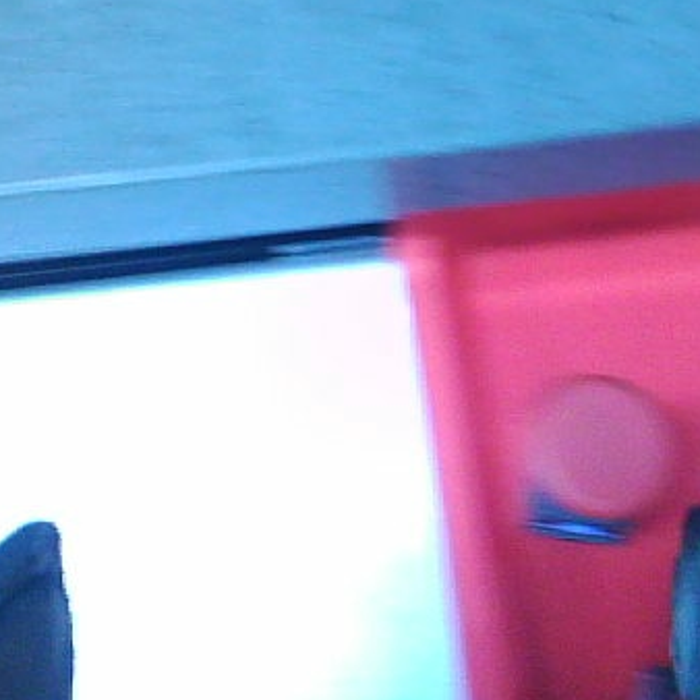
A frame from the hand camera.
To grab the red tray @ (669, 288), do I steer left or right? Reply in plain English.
Looks like right.
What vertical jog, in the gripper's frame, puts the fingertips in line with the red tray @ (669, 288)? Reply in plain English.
You'd move 4.6 cm down.
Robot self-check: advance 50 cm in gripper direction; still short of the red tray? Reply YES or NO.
NO.
